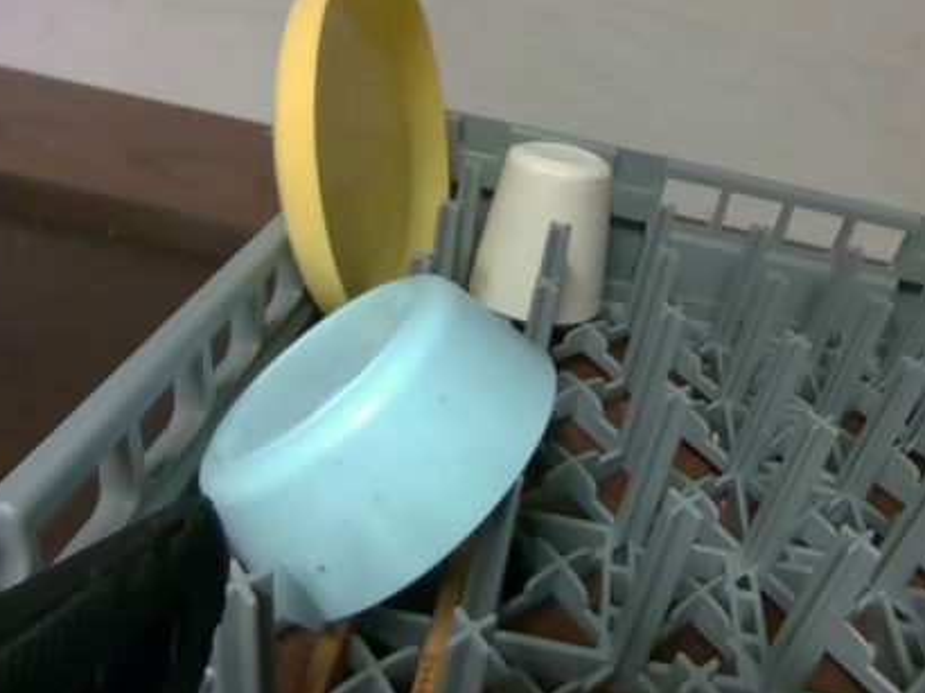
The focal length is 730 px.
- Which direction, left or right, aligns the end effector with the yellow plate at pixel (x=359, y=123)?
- It's left for the yellow plate at pixel (x=359, y=123).
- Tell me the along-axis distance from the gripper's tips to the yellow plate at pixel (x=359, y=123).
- Approximately 11.3 inches.
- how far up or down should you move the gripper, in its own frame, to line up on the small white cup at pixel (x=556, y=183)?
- Move 1.4 inches down.
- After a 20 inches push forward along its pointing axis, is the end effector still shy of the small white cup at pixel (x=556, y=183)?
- no
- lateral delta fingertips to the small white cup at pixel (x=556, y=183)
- From here, 0.4 inches left.
